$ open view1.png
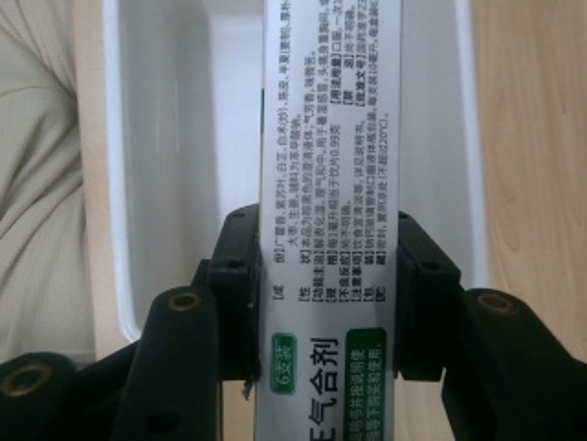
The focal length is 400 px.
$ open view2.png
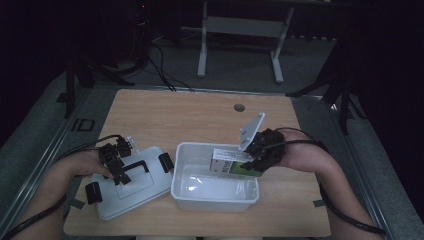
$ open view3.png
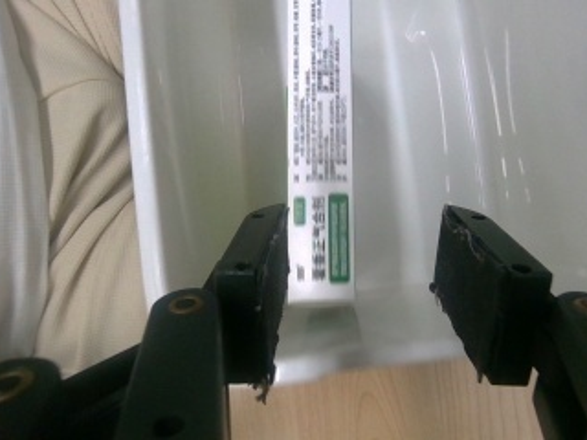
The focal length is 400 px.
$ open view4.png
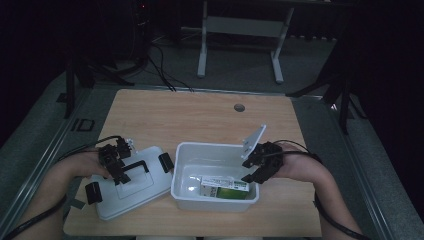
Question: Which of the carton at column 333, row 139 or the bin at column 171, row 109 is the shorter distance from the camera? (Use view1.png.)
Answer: the carton

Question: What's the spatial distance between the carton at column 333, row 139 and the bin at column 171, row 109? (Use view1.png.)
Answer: 9.8 inches

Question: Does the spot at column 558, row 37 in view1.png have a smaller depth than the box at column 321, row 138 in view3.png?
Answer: no

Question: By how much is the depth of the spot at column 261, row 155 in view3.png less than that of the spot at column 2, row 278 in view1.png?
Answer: 2.0 inches

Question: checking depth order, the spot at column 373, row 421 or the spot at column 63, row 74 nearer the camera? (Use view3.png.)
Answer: the spot at column 373, row 421

